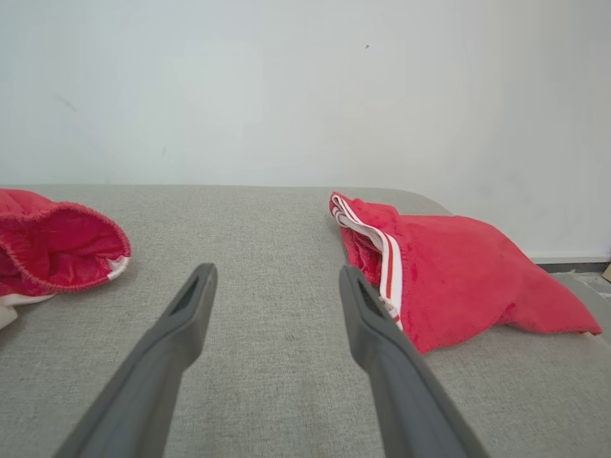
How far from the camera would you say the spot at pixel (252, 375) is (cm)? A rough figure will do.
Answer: It's about 19 cm away.
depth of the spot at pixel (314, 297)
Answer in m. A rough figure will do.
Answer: I'd say 0.25 m.
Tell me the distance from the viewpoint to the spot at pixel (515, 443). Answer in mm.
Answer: Looks like 185 mm.
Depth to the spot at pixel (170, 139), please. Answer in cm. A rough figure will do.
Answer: Its depth is about 59 cm.
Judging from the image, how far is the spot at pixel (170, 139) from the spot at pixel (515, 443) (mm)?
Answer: roughly 636 mm
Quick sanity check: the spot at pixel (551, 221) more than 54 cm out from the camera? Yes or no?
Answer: Yes.
